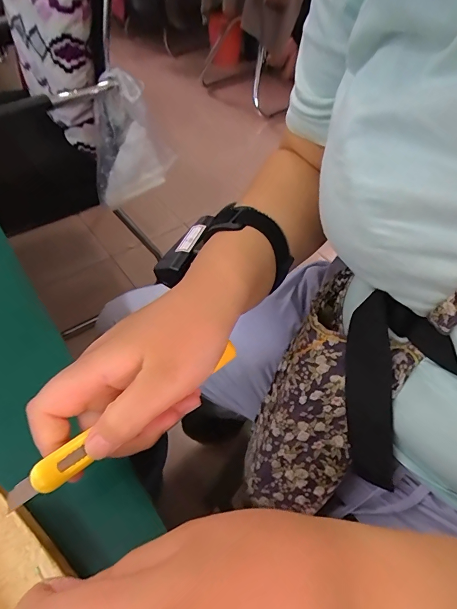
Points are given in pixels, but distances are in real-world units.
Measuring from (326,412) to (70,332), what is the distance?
2.913 feet

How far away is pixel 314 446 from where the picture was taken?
0.295 m

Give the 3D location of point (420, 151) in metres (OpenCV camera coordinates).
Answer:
(0.089, -0.071, 0.174)

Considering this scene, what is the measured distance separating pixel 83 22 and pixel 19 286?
44.6 cm

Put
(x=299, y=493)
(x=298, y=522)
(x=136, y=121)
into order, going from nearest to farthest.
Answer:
1. (x=298, y=522)
2. (x=299, y=493)
3. (x=136, y=121)

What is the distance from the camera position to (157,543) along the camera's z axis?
15.7 cm

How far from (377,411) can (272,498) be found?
0.125m

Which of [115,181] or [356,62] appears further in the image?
[115,181]

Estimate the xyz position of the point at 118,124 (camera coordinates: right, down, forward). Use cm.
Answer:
(-21.3, -34.8, 72.7)

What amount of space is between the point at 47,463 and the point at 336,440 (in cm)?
20.3

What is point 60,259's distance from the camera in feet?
4.129

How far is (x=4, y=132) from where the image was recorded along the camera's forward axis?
0.623 m

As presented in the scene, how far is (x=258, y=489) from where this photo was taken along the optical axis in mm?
327

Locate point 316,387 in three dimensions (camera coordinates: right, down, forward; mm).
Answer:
(68, 64, 289)

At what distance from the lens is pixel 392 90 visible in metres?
0.184

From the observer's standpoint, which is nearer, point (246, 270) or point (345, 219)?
point (345, 219)

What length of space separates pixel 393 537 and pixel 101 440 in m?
0.141

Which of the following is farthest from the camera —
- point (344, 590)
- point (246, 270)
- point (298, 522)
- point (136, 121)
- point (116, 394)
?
point (136, 121)

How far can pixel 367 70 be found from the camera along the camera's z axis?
7.70 inches

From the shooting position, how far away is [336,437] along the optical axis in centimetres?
28.8

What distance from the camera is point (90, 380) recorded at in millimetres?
188

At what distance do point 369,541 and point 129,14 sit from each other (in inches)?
83.41

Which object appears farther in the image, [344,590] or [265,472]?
[265,472]
